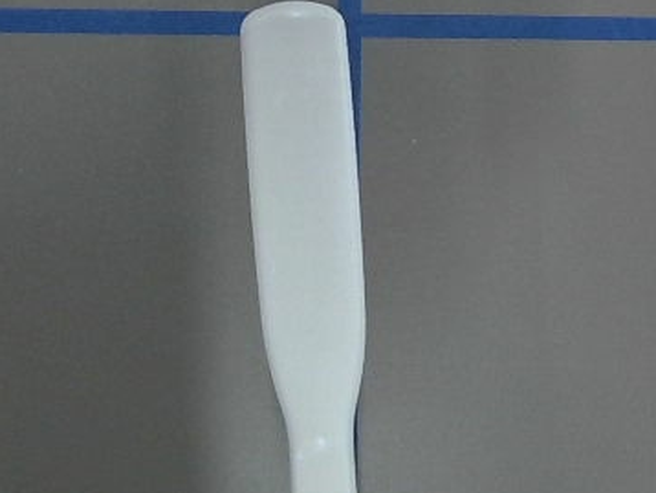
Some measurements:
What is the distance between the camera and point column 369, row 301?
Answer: about 0.356 meters
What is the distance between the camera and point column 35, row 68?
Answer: about 0.349 meters
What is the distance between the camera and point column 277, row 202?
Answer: about 0.296 meters
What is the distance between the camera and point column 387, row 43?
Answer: about 0.349 meters
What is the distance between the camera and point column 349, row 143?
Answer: about 0.299 meters
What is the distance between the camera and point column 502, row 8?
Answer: about 0.347 meters
